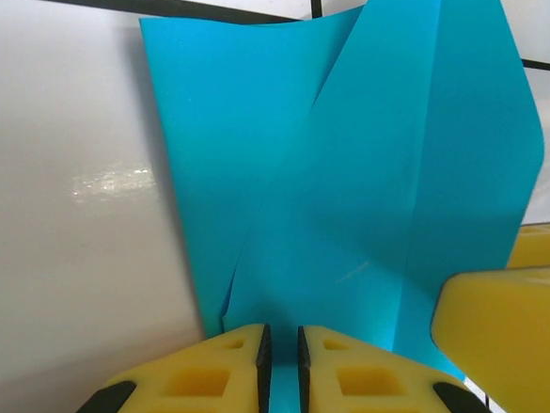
Say the depth of the paper @ (356, 166). In millimetres, please. Answer in JSON. -> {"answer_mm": 99}
Point (306, 29) further away than point (132, 61)? Answer in JSON. -> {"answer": true}
Depth reading at point (34, 284)? In millimetres, please. Answer in JSON. -> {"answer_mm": 65}
please estimate depth for point (529, 325)
In millimetres, please. Answer in JSON. -> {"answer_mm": 60}
